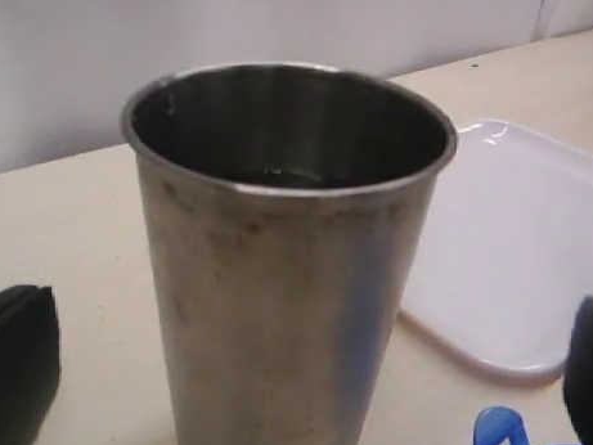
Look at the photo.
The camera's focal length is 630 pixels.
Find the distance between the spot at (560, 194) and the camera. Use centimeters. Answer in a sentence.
From the look of it, the spot at (560, 194) is 44.0 cm from the camera.

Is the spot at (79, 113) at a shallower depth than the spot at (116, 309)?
No.

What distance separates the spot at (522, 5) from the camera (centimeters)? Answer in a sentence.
The spot at (522, 5) is at a depth of 75.8 cm.

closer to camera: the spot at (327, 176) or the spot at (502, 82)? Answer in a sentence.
Of the two, the spot at (327, 176) and the spot at (502, 82), the one nearest the camera is the spot at (327, 176).

